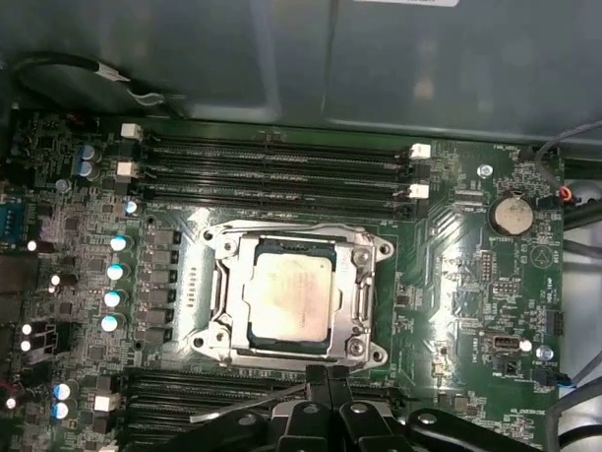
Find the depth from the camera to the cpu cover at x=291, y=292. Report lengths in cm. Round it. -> 20 cm.
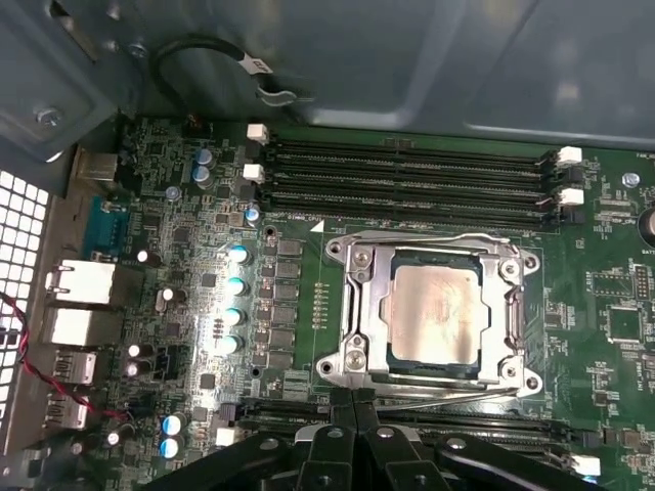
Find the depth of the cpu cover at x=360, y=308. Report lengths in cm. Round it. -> 19 cm.
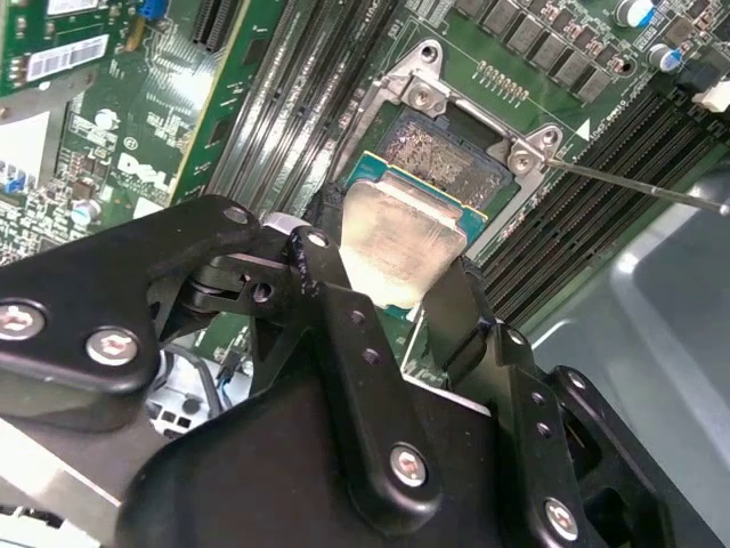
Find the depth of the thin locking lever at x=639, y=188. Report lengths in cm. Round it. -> 13 cm.
